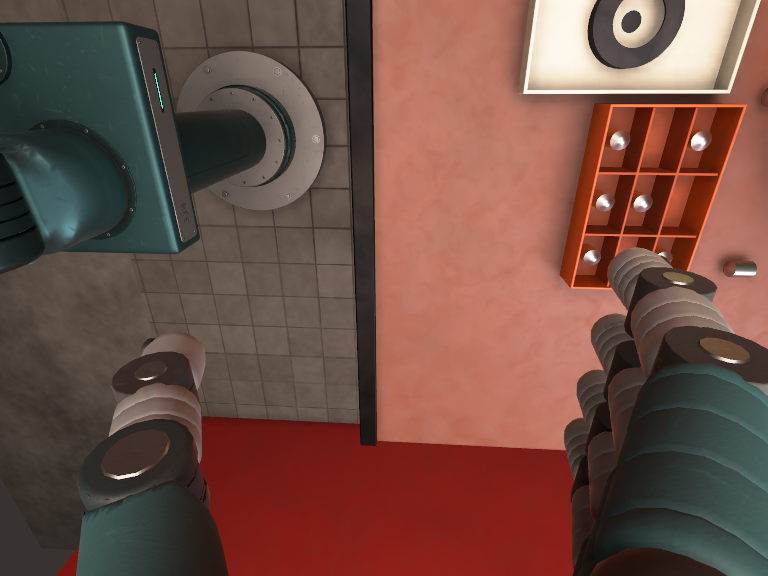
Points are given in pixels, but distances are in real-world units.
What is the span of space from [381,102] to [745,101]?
41.9 cm

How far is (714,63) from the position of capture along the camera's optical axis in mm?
445

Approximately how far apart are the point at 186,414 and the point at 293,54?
1.352 m

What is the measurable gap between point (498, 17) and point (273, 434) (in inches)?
68.74

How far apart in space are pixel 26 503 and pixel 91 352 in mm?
1273

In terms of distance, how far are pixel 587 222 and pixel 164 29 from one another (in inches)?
52.86

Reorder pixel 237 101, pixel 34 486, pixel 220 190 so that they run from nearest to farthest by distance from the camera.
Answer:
pixel 237 101 < pixel 220 190 < pixel 34 486

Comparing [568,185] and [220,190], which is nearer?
[568,185]

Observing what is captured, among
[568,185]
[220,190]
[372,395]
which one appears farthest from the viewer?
[220,190]

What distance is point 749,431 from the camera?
5.4cm

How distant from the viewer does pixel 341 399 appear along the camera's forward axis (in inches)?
70.16

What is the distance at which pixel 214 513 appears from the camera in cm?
144.1

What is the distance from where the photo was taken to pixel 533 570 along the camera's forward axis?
1.268 meters

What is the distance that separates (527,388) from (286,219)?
3.480 feet

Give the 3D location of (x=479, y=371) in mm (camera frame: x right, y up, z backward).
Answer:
(153, -134, -647)

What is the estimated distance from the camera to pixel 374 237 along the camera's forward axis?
556 mm

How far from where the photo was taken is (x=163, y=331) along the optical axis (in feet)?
5.536

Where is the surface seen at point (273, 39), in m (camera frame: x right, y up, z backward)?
(-0.330, 0.743, -1.204)

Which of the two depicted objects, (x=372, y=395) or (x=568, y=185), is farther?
(x=372, y=395)

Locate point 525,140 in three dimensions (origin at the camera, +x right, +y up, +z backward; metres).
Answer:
(0.174, 0.181, -0.496)

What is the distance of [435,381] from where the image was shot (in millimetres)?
662

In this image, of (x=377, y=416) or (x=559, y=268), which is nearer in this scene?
(x=559, y=268)

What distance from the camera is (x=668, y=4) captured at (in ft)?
1.352
